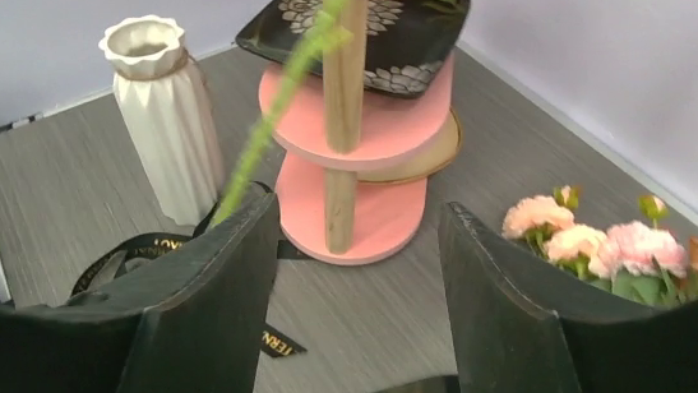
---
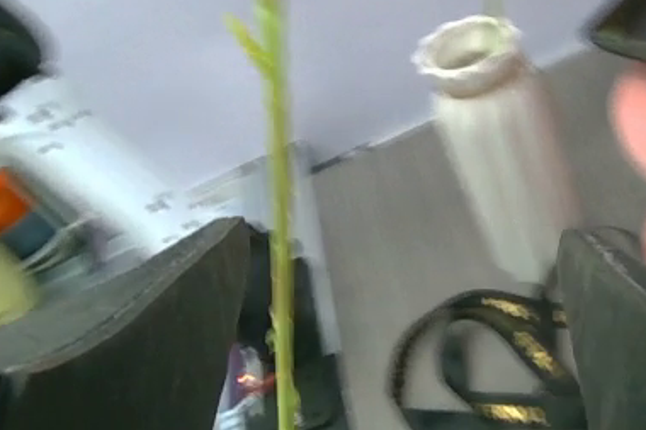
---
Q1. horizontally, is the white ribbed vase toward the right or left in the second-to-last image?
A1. Left

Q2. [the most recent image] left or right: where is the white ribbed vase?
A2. Right

